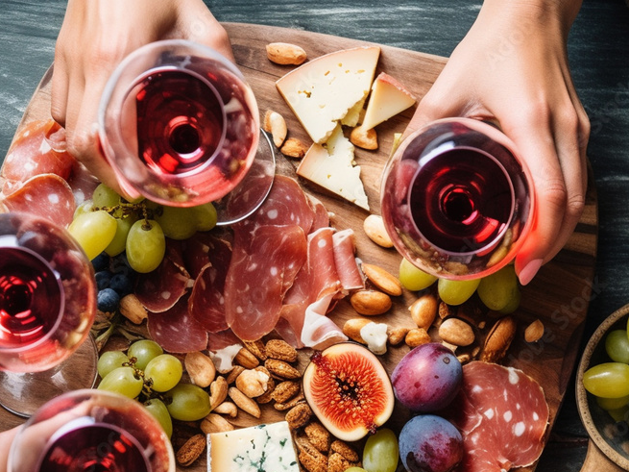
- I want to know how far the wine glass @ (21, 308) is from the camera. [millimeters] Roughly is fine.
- 564 millimeters
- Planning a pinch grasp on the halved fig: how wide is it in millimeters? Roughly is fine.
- 56 millimeters
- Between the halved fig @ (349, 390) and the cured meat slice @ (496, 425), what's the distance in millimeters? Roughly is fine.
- 90 millimeters
